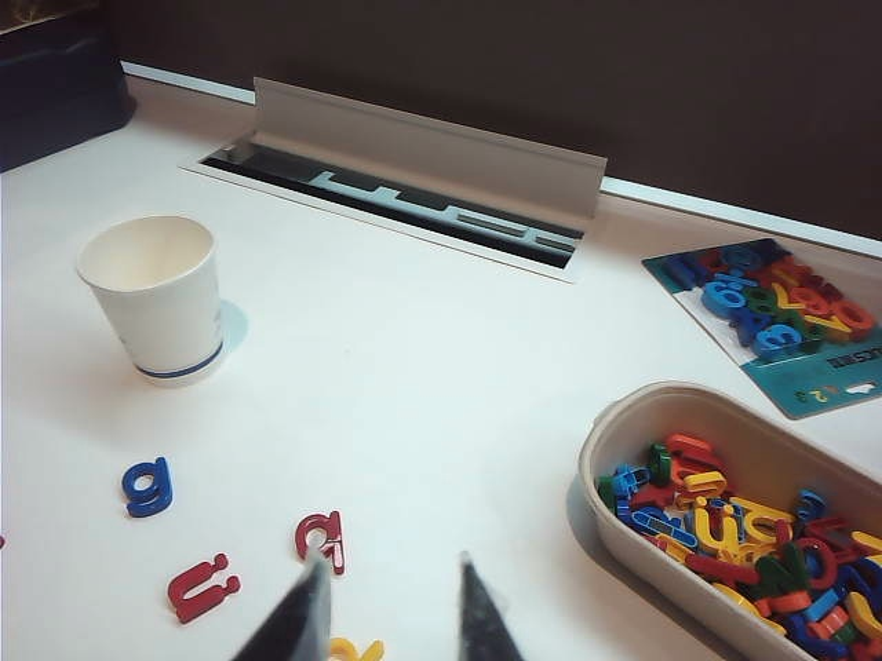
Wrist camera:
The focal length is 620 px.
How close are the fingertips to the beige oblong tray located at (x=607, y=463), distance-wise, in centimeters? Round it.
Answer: about 25cm
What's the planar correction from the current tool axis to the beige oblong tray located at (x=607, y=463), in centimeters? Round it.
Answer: 9cm to the right / 15cm down
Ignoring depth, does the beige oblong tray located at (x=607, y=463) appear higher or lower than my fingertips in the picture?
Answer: higher
